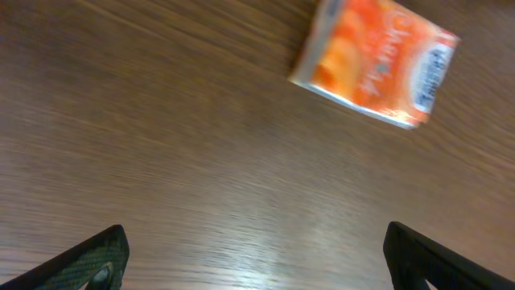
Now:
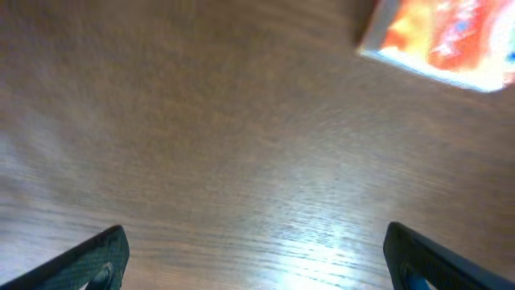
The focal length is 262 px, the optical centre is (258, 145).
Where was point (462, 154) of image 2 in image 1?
[385, 180]
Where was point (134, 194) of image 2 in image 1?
[37, 227]
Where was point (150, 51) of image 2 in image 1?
[62, 63]
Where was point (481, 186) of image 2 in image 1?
[401, 209]
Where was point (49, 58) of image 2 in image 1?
out of view
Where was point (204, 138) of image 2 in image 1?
[127, 163]
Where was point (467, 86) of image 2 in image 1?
[388, 121]
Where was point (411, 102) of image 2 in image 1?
[341, 132]
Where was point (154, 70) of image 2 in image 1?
[66, 85]
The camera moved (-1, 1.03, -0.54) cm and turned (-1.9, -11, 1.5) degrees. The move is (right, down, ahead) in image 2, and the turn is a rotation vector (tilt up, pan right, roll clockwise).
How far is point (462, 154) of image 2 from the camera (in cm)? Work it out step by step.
Match in image 1: (385, 180)
Lens distortion: small
With the camera's turn undone = (385, 180) rotated by (1.9, 11, -1.5) degrees = (455, 171)
Shift in y = 171 - 154 = 17 px
Pixels from centre = 171 - 145 = 26 px
Depth = (focal length * move down - pixels from centre * move ahead) / shift = (262 * 1.03 - 26 * (-0.54)) / 17 = (269.86 - (-14.04)) / 17 = 283.9 / 17 = 16.7 cm
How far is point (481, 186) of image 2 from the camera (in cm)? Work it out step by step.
Match in image 1: (401, 209)
Lens distortion: small
With the camera's turn undone = (401, 209) rotated by (1.9, 11, -1.5) degrees = (475, 203)
Shift in y = 203 - 186 = 17 px
Pixels from centre = 203 - 145 = 58 px
Depth = (focal length * move down - pixels from centre * move ahead) / shift = (262 * 1.03 - 58 * (-0.54)) / 17 = (269.86 - (-31.32)) / 17 = 301.18 / 17 = 17.7 cm
